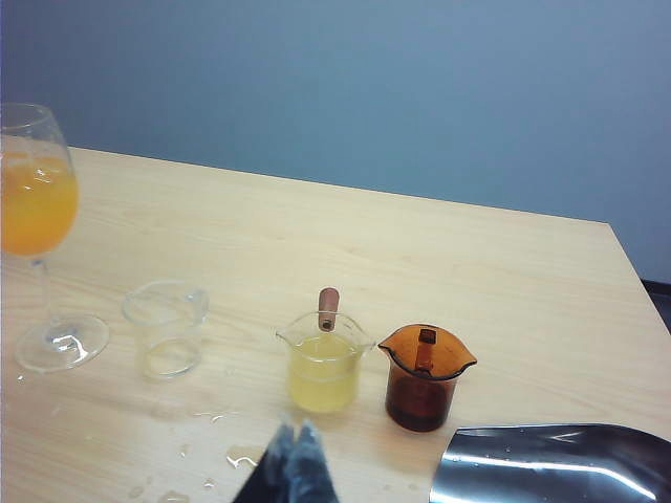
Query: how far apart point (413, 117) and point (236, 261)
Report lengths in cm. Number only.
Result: 139.9
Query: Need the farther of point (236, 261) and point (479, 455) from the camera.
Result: point (236, 261)
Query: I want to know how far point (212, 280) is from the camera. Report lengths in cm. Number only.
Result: 52.0
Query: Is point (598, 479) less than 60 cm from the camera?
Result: yes
